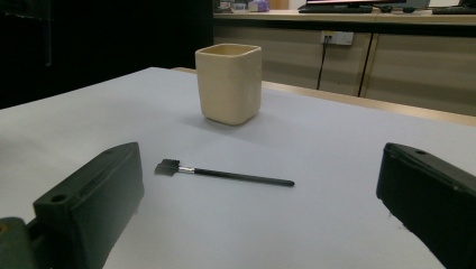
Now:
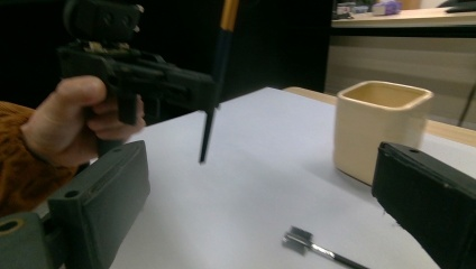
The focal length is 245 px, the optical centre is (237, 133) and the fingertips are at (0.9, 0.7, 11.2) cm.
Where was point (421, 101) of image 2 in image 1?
[253, 51]
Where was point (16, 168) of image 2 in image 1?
out of view
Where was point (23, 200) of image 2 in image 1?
out of view
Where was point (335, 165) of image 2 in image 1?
[204, 115]
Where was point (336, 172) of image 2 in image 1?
[205, 120]
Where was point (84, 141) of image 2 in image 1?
out of view
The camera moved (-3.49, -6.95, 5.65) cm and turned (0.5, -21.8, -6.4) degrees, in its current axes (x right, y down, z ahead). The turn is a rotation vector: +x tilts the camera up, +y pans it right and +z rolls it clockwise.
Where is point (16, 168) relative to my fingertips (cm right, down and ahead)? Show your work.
In image 1: out of view, so can't triangulate
Depth by eye ≈ 21.3 cm
Right of the camera ≈ -19.5 cm
Down from the camera ≈ 3.1 cm
Offset = (right, down, depth) - fingertips = (-19.5, 3.1, 21.3) - (0.9, 0.7, 11.2) = (-20.4, 2.4, 10.1) cm
Would closing now pinch that exact spot? no
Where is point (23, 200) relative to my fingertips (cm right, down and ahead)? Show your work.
In image 1: out of view, so can't triangulate
Depth by eye ≈ 22.1 cm
Right of the camera ≈ -19.6 cm
Down from the camera ≈ 6.1 cm
Offset = (right, down, depth) - fingertips = (-19.6, 6.1, 22.1) - (0.9, 0.7, 11.2) = (-20.5, 5.4, 10.9) cm
Would closing now pinch that exact spot? no
